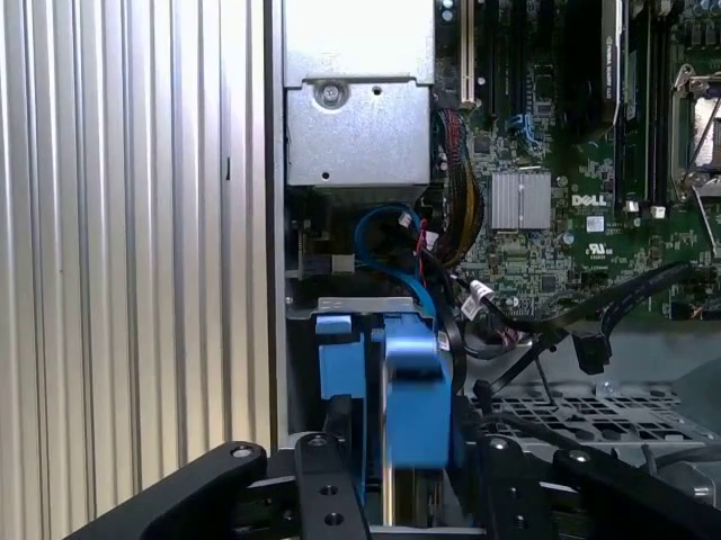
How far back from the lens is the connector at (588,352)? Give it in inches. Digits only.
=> 6.1
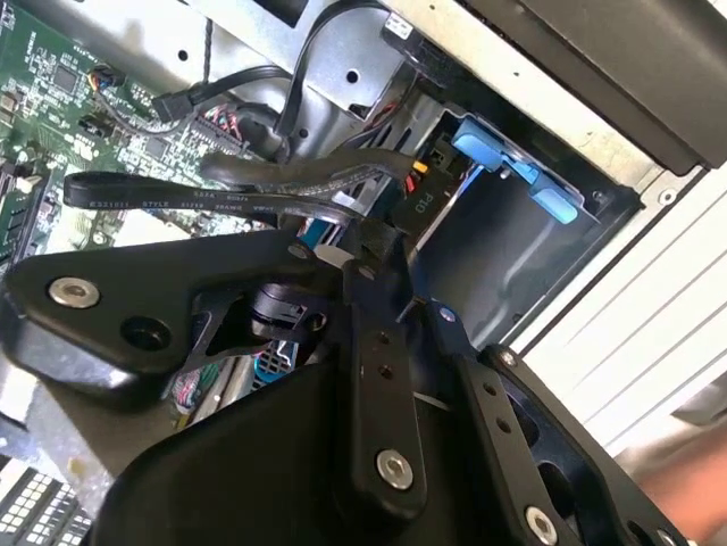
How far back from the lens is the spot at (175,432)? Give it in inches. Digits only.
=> 2.6
